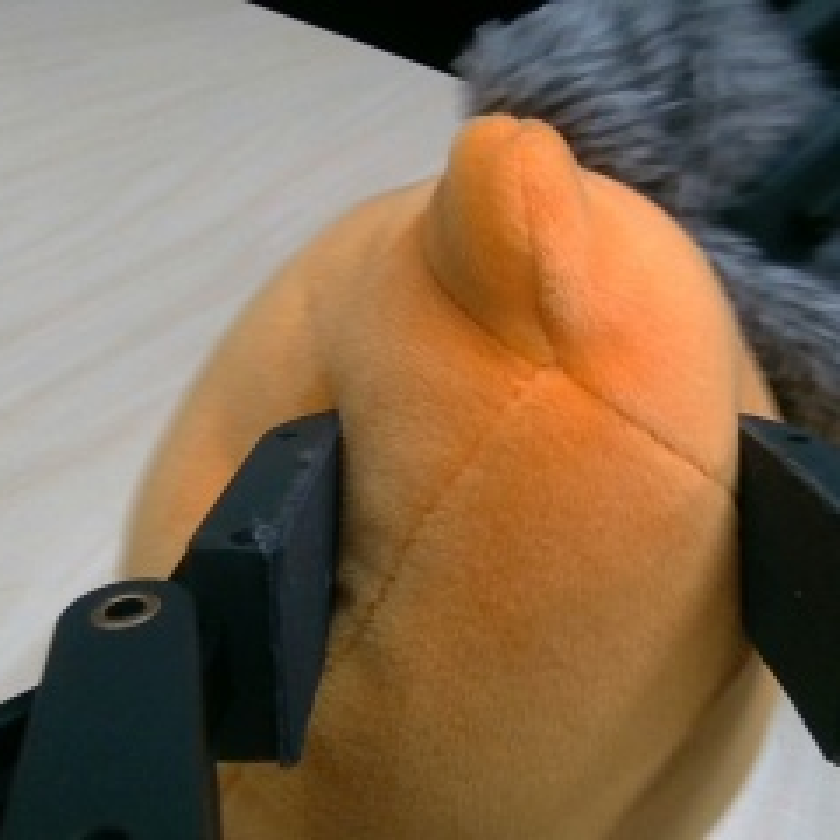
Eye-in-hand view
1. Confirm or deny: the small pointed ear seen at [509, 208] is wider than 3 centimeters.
No.
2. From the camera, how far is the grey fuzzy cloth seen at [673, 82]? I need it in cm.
About 12.4 centimeters.
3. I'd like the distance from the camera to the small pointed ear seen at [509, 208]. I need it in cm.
About 8.3 centimeters.
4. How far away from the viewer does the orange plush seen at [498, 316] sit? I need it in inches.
About 3.4 inches.
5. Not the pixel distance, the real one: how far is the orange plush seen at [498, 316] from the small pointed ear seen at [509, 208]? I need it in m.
About 0.012 meters.
